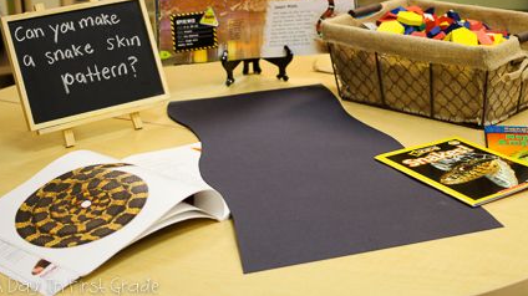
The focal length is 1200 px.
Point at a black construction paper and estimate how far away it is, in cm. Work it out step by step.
Pixel: (313, 180)
Opposite edges: (168, 111), (499, 225)
Apparent size = √((499 - 168)² + (225 - 111)²) = 350 px
True size ≈ 48.2 cm
Distance = focal length × true size / apparent size = 1200 × 48.2 / 350 = 165.3 cm
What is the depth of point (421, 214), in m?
1.56
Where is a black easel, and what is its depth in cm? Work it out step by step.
Pixel: (255, 65)
Opposite edges: (223, 67), (290, 61)
Apparent size = √((290 - 223)² + (67 - 61)²) = 67 px
True size ≈ 11.7 cm
Distance = focal length × true size / apparent size = 1200 × 11.7 / 67 = 209.6 cm
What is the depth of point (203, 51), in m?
2.04
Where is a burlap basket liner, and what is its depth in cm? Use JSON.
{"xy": [447, 64], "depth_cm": 179.7}
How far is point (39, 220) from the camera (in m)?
1.55
